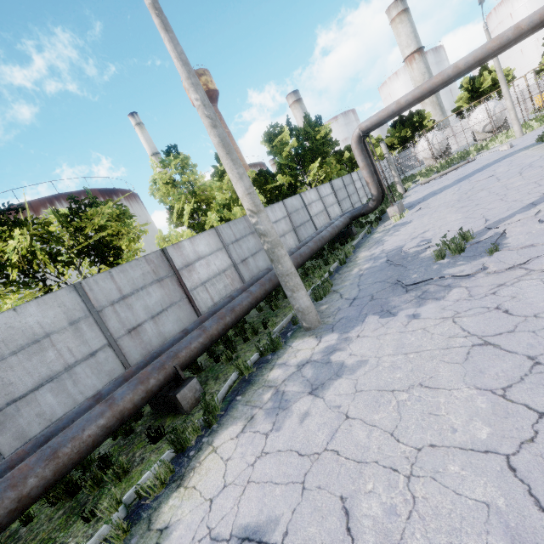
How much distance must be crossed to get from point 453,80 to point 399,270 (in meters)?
11.3

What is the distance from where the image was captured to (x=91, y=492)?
4.82 metres

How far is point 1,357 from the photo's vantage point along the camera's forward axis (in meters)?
5.97

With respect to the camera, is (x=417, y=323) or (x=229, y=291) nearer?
(x=417, y=323)

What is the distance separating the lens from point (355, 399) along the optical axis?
3.92m

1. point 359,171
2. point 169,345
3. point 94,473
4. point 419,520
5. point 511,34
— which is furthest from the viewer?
point 359,171

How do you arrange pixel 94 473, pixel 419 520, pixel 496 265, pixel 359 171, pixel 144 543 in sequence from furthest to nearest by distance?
pixel 359 171 → pixel 496 265 → pixel 94 473 → pixel 144 543 → pixel 419 520

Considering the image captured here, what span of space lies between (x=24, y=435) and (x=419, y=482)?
780 centimetres

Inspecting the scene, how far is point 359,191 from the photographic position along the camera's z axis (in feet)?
93.6

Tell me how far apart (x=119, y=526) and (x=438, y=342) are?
5214 mm

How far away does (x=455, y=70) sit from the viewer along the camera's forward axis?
462 inches

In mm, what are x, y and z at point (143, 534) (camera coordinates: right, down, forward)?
(-1650, 3359, 3484)

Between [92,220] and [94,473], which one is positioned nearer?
[94,473]

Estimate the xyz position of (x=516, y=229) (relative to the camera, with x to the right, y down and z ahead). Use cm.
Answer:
(578, -101, 643)

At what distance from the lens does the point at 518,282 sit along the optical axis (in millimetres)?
4652

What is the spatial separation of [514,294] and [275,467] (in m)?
4.52

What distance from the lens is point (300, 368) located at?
17.6 feet

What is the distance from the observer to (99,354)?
7.39 meters

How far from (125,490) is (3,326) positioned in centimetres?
462

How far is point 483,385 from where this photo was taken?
3.18 meters

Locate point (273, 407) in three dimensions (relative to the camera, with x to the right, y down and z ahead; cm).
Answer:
(2, 231, 463)

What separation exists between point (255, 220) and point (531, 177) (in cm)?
1089

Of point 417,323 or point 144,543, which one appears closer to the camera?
point 144,543
